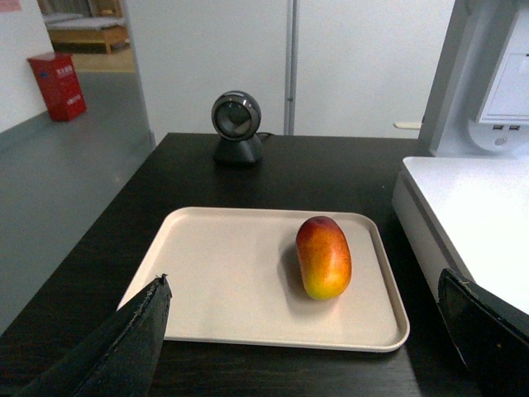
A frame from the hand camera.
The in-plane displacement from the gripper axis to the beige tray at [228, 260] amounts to 2.5 inches left and 8.2 inches down.
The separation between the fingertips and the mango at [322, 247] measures 10.7 inches.
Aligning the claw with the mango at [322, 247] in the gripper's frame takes 1.9 inches right and 6.1 inches down.
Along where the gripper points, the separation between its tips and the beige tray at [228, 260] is 10.1 inches.
